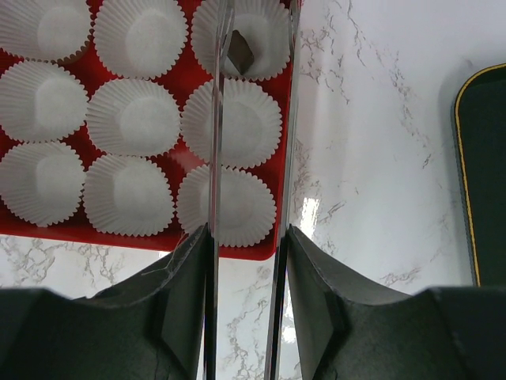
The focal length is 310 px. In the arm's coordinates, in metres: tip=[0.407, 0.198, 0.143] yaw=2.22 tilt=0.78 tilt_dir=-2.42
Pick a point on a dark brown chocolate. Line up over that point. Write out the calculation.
Dark brown chocolate: pixel (241, 57)
Spot straight below the gripper: (257, 204)
Offset right in the picture ≈ -0.012 m
Offset up in the picture ≈ 0.115 m
Picture right, in the arm's axes = (cos(yaw), sin(yaw)) = (cos(2.22), sin(2.22)) = (-0.605, 0.797)
Picture up, in the arm's axes = (-sin(yaw), cos(yaw)) = (-0.797, -0.605)
Move = offset right × picture right + offset up × picture up = -0.012 × (-0.605, 0.797) + 0.115 × (-0.797, -0.605) = (-0.084, -0.079) m
New position = tip + move = (0.407, 0.198) + (-0.084, -0.079) = (0.323, 0.119) m
Length of the move = √((-0.084)² + (-0.079)²) = 0.115 m
Lined up before moving (within 0.02 m)? 0.115 ≥ 0.02, so no
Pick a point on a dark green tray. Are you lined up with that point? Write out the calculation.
Dark green tray: pixel (480, 104)
Spot straight below the gripper: (257, 204)
Offset right in the picture ≈ 0.184 m
Offset up in the picture ≈ 0.082 m
Picture right, in the arm's axes = (cos(yaw), sin(yaw)) = (cos(2.22), sin(2.22)) = (-0.605, 0.797)
Picture up, in the arm's axes = (-sin(yaw), cos(yaw)) = (-0.797, -0.605)
Move = offset right × picture right + offset up × picture up = 0.184 × (-0.605, 0.797) + 0.082 × (-0.797, -0.605) = (-0.177, 0.097) m
New position = tip + move = (0.407, 0.198) + (-0.177, 0.097) = (0.230, 0.295) m
Length of the move = √((-0.177)² + 0.097²) = 0.202 m
Lined up (within 0.02 m)? 0.202 ≥ 0.02, so no
